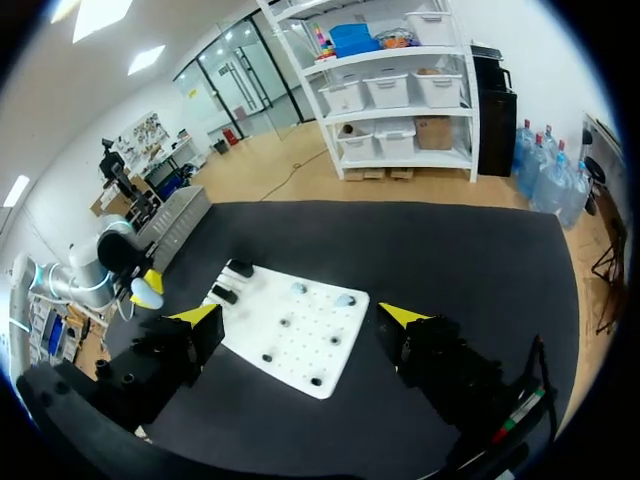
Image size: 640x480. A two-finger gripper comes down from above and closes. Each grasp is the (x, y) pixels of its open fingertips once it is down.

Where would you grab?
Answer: [[221, 305], [233, 286]]

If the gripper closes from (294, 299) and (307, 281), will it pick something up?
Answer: Yes

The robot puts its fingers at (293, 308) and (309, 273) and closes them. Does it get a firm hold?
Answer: Yes

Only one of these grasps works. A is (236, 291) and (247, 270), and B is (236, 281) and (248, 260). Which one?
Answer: B

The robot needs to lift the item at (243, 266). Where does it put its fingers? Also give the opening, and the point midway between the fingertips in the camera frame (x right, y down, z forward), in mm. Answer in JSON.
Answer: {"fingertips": [[234, 287], [250, 256]], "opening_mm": 71, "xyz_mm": [-123, 73, 389]}

